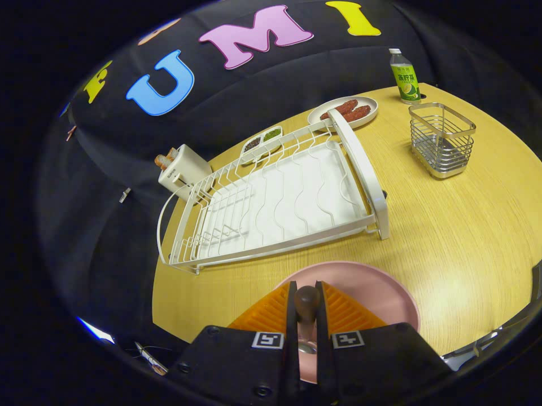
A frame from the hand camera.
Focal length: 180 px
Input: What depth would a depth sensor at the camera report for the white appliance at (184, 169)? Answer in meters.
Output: About 0.485 m
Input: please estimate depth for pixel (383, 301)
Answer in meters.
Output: About 0.151 m
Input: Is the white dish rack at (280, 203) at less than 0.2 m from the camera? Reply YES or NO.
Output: NO
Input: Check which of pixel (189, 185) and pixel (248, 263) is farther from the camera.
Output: Pixel (189, 185)
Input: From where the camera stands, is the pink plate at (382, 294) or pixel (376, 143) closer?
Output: The pink plate at (382, 294)
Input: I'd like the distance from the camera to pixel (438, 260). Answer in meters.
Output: About 0.137 m
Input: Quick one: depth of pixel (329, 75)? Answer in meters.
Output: About 0.503 m
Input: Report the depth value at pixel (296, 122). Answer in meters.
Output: About 0.573 m
